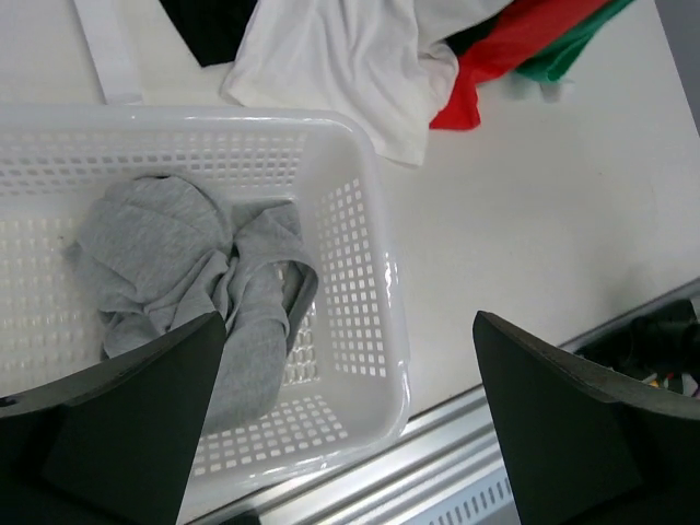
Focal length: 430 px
| L/R offset from the fingertips to the white plastic basket located at <352, 273> | right by 1 mm |
| the white plastic basket located at <352, 273> forward offset from the jaw tips along the tool axis | 148 mm |
